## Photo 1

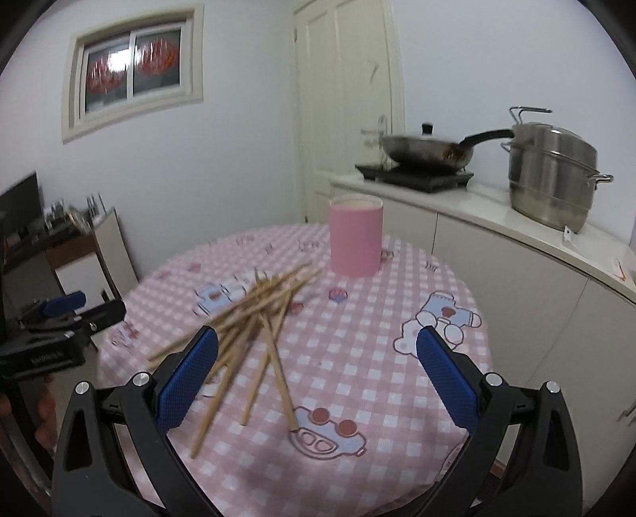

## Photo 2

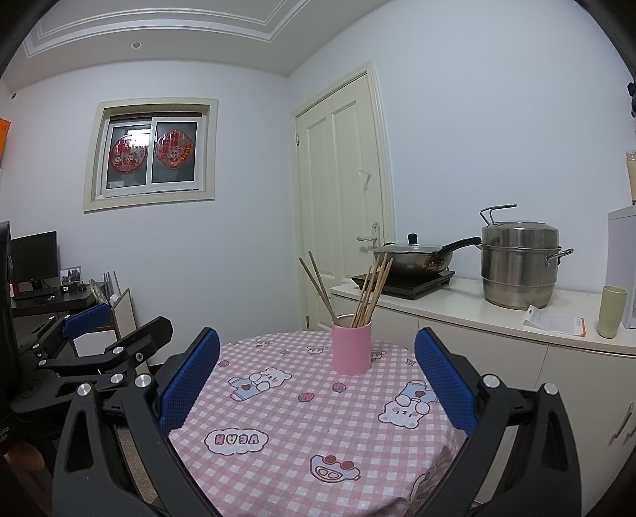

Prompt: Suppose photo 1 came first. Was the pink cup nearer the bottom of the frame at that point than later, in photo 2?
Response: no

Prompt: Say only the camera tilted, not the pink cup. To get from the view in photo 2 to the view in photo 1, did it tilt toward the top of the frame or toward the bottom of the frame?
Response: toward the bottom of the frame

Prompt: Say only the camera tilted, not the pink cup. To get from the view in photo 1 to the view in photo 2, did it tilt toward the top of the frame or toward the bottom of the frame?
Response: toward the top of the frame

